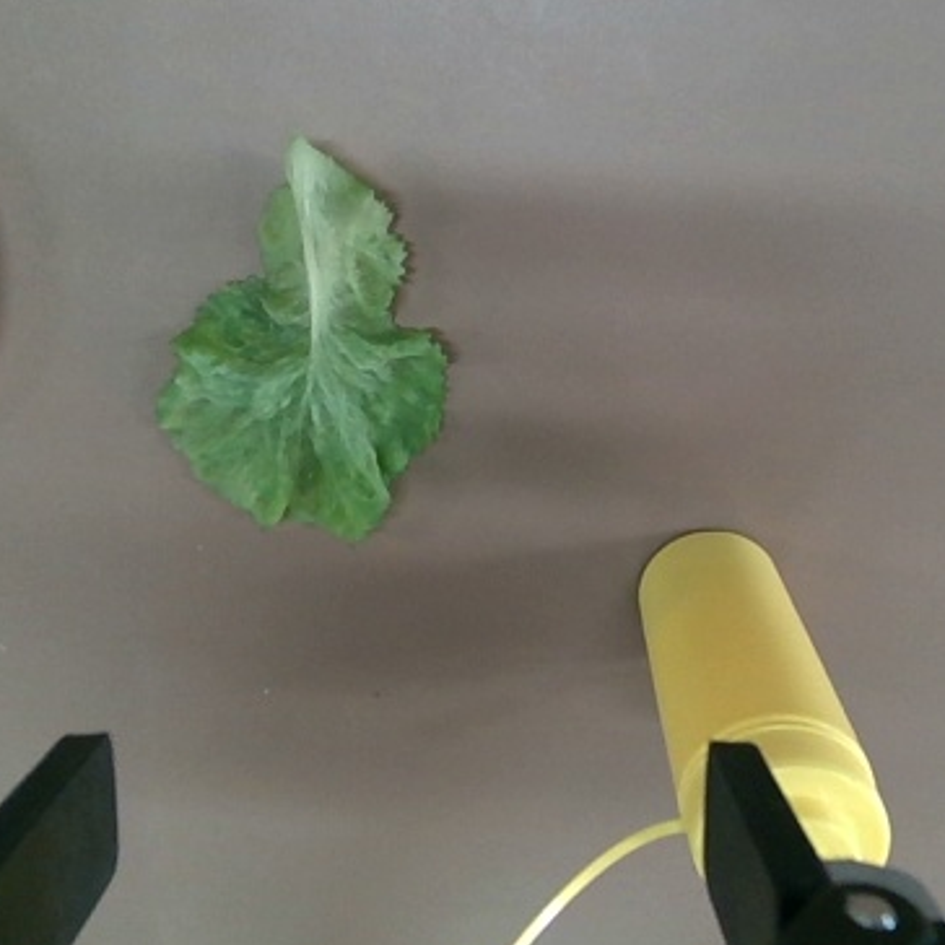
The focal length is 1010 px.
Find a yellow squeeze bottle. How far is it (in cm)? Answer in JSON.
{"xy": [730, 655], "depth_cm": 36.0}
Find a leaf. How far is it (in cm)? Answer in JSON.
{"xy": [299, 403], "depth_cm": 42.9}
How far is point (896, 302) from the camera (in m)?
0.422
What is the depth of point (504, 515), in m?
0.460
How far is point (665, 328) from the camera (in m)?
0.429
